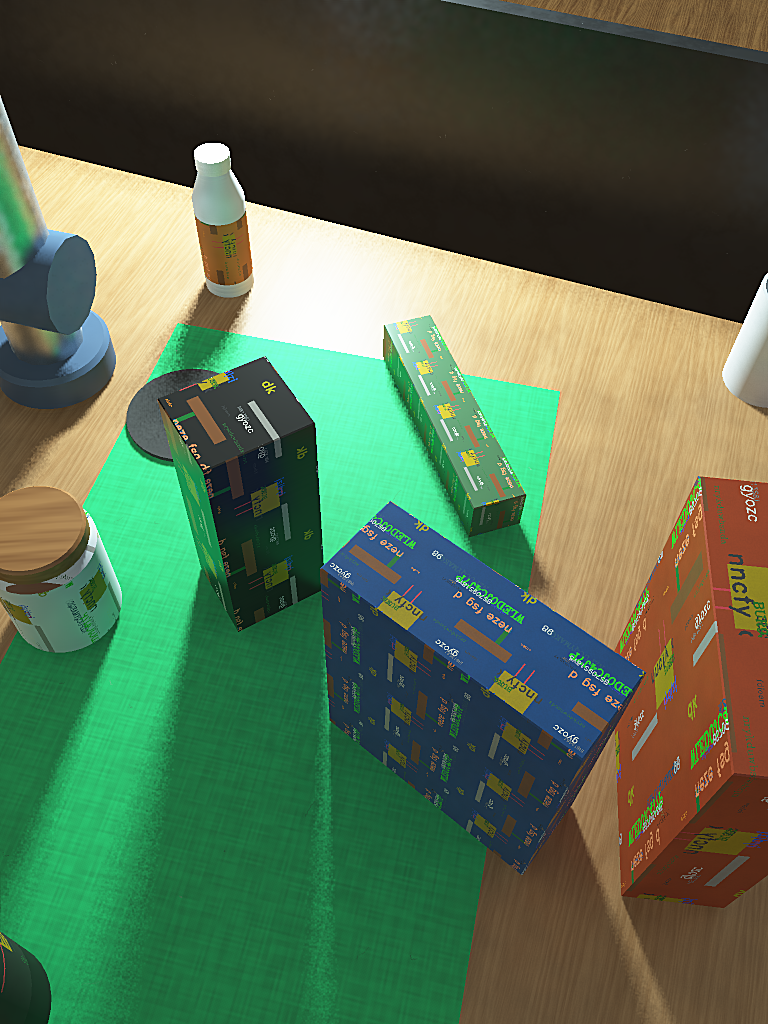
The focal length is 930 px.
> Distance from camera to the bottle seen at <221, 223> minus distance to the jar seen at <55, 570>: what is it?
23 centimetres.
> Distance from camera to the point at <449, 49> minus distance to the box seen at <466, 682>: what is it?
42 centimetres.
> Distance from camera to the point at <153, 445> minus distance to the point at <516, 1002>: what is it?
23 centimetres.
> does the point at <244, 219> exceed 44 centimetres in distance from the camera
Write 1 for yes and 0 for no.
1
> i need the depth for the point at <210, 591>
70 centimetres.
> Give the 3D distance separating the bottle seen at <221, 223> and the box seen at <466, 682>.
53 centimetres.
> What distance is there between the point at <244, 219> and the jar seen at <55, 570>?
40 centimetres.
